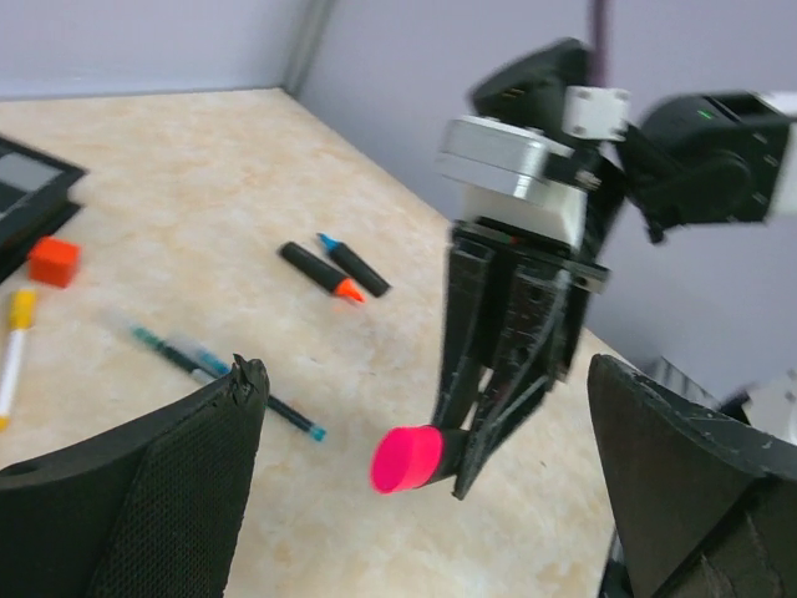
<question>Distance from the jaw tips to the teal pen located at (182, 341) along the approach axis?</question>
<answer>6.4 in</answer>
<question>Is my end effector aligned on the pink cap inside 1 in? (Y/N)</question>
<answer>N</answer>
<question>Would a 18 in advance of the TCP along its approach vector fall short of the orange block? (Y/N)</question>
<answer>N</answer>
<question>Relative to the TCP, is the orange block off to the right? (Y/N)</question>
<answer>N</answer>
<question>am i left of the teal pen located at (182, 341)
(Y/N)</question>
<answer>N</answer>
